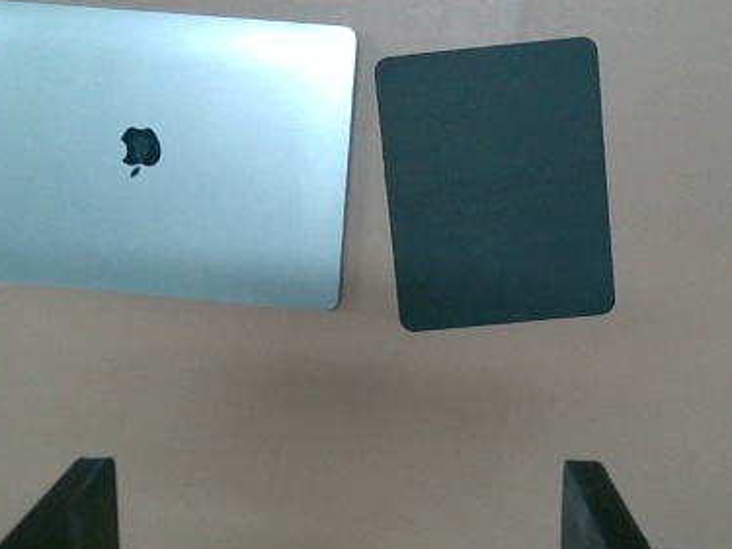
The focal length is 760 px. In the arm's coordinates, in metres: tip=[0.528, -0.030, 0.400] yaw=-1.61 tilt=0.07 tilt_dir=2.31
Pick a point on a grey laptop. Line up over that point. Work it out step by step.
Grey laptop: pixel (145, 153)
Going straight down, the gripper lands at: (401, 201)
Offset right in the image ≈ -0.190 m
Offset up in the image ≈ 0.040 m
Image right, in the arm's axes = (cos(yaw), sin(yaw)) = (cos(-1.61), sin(-1.61)) = (-0.039, -0.999)
Image up, in the arm's axes = (-sin(yaw), cos(yaw)) = (0.999, -0.039)
Move = offset right * image right + offset up * image up = -0.190 * (-0.039, -0.999) + 0.040 * (0.999, -0.039) = (0.047, 0.188) m
New position = tip + move = (0.528, -0.030) + (0.047, 0.188) = (0.575, 0.158) m
Length of the move = sqrt(0.047^2 + 0.188^2) = 0.194 m
Lined up already (within 0.02 m)? 0.194 >= 0.02, so no
